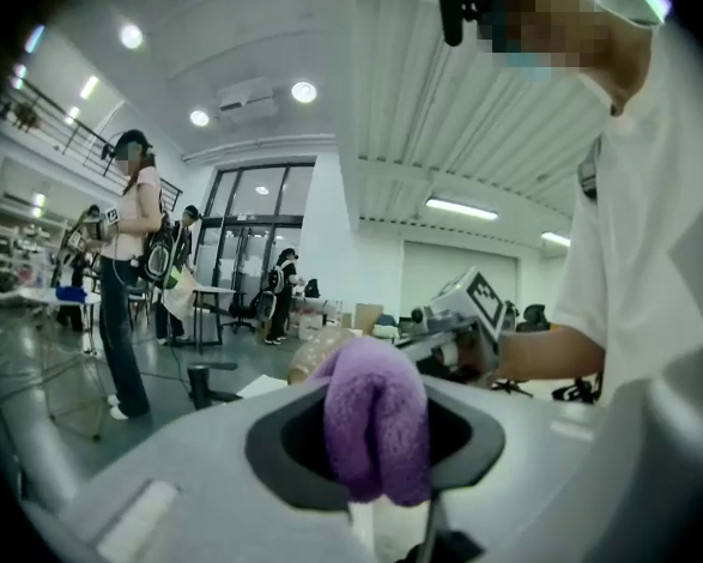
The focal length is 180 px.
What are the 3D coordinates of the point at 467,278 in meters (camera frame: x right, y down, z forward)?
(0.124, -0.004, 0.171)

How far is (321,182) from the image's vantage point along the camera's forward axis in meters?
4.235

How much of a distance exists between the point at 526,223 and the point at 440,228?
6.522ft

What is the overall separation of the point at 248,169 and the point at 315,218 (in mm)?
3079

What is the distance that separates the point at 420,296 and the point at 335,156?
167.02 inches

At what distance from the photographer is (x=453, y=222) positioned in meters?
3.566

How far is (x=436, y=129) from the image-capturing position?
4.809 feet

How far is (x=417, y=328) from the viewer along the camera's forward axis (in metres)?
0.205

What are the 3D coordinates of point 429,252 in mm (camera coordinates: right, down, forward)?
(1897, -731, 4145)

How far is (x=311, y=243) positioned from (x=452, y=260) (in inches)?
135.91

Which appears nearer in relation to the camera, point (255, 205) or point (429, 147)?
point (429, 147)

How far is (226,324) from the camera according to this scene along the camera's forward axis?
122.26 inches

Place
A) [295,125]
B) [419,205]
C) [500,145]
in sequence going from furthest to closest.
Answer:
1. [295,125]
2. [419,205]
3. [500,145]

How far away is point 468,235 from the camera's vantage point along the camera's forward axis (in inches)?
158.45

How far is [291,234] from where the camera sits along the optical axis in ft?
14.586

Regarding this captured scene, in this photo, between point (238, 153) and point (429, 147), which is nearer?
point (429, 147)

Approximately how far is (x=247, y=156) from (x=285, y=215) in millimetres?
2336

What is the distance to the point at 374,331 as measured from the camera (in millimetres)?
3508

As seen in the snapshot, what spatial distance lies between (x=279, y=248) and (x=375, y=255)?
2408 mm

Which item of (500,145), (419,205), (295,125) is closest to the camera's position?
(500,145)

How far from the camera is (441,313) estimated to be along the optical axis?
18.5cm

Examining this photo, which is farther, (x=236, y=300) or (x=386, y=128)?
(x=236, y=300)

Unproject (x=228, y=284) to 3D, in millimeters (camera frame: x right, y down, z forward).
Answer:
(-3321, 66, 4412)
